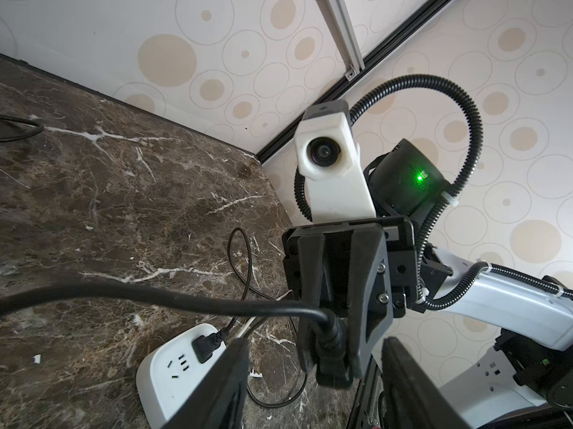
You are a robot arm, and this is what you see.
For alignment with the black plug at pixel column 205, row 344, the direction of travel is left.
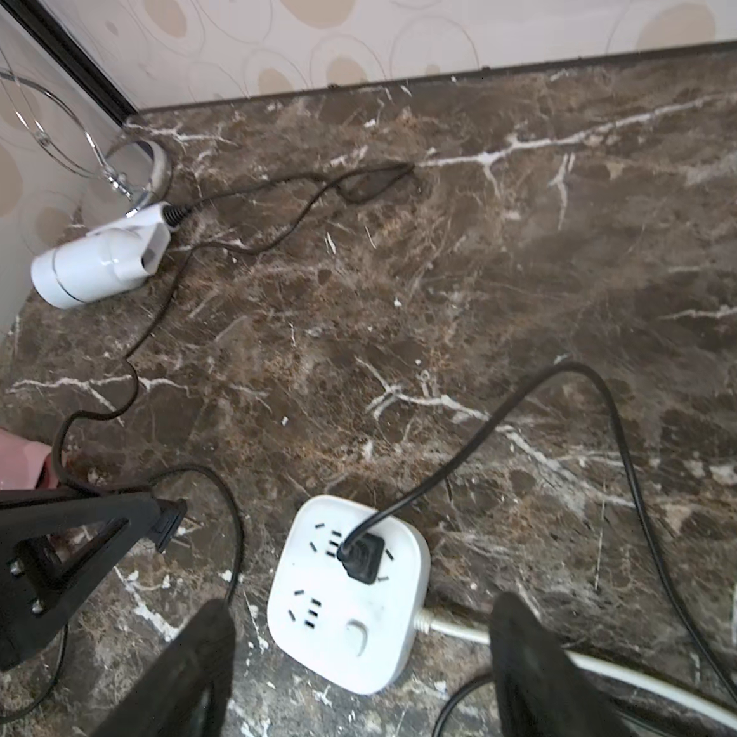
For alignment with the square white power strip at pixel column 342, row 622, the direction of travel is left.
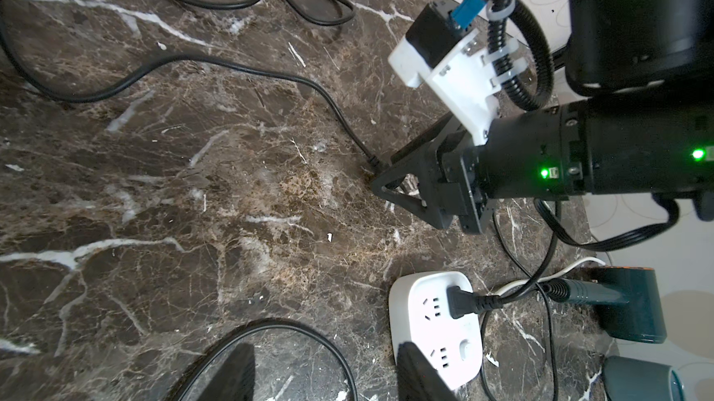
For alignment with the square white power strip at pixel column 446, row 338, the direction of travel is right.
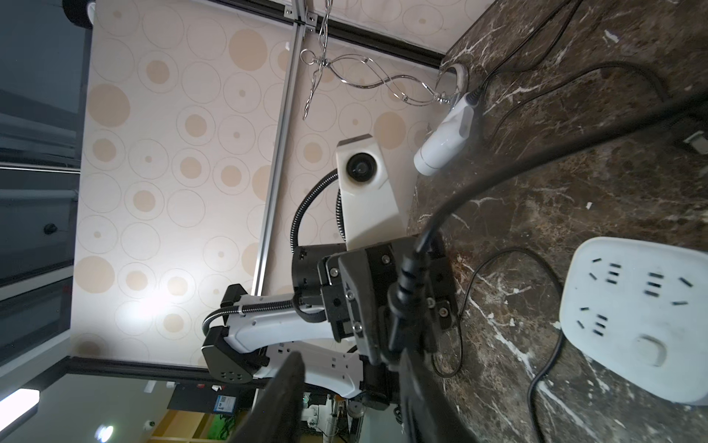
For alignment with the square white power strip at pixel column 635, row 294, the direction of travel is right.
